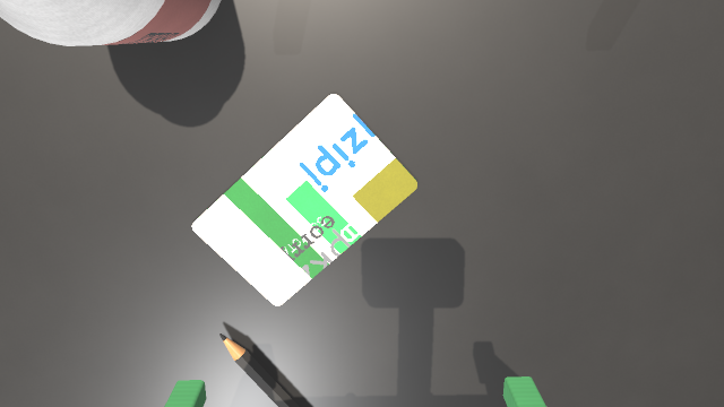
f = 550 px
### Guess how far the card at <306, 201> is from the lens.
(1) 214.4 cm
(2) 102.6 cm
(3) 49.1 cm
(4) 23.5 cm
(4) 23.5 cm

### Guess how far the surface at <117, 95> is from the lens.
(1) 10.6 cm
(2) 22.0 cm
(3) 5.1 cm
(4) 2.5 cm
(2) 22.0 cm

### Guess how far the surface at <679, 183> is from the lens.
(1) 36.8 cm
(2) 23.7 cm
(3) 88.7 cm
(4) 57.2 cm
(2) 23.7 cm

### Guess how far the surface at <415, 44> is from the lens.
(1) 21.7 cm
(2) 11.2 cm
(1) 21.7 cm

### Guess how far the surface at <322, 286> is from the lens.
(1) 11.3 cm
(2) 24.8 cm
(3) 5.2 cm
(2) 24.8 cm

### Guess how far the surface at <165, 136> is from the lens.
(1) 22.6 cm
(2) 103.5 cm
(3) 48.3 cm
(1) 22.6 cm

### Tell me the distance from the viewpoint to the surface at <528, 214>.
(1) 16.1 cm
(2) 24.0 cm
(2) 24.0 cm

